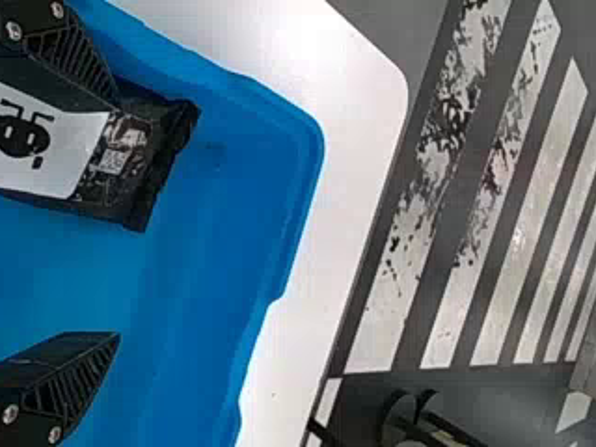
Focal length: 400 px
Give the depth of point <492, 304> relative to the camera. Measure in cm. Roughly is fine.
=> About 294 cm.
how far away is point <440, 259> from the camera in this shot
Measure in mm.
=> 2247 mm, roughly.
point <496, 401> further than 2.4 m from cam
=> yes
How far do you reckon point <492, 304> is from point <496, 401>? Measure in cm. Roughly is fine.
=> That's roughly 111 cm.
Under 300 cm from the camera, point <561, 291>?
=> no
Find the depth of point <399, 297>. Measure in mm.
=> That's 2044 mm.
